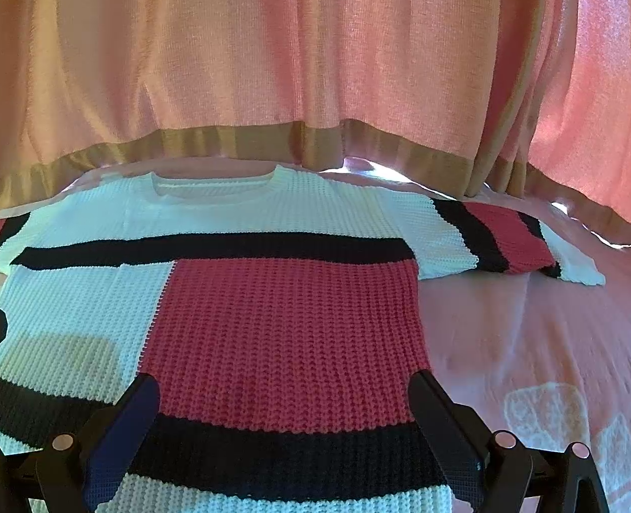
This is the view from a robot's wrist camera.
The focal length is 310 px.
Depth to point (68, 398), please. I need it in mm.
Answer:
148 millimeters.
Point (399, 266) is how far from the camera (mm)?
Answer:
296 millimeters.
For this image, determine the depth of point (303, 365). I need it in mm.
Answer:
206 millimeters.
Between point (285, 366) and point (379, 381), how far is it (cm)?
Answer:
6.7 centimeters.
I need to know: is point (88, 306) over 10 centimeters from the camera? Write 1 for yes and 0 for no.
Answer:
1
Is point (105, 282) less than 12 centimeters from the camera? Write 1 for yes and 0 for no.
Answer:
0
